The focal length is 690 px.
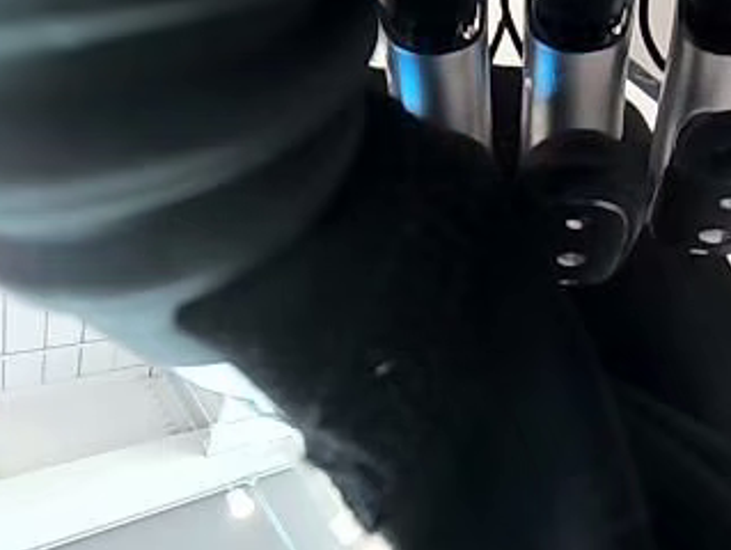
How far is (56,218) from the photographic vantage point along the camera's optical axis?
70 millimetres

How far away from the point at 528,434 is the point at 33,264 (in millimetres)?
53

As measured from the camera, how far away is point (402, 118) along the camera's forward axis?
84 mm

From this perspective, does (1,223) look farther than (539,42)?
No

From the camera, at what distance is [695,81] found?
97 millimetres

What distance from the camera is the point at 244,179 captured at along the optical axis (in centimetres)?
6.8

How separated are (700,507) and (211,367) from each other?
0.195 feet

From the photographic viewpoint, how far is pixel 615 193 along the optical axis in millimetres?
99

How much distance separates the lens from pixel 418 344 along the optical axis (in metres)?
0.079

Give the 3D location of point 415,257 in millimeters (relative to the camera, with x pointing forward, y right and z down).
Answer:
(80, 6, -2)

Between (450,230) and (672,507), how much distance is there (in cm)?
4.1

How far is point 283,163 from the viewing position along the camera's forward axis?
69 millimetres

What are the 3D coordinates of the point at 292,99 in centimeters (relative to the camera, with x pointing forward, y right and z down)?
(6.4, -0.6, -1.5)

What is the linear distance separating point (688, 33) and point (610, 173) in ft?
0.071

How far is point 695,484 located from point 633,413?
11 millimetres

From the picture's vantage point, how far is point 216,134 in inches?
2.49

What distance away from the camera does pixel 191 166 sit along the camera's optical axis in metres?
0.065

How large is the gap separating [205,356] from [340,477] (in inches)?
0.85

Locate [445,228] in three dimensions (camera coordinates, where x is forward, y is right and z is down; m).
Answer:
(0.080, 0.009, -0.005)

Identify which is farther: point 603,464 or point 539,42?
point 539,42
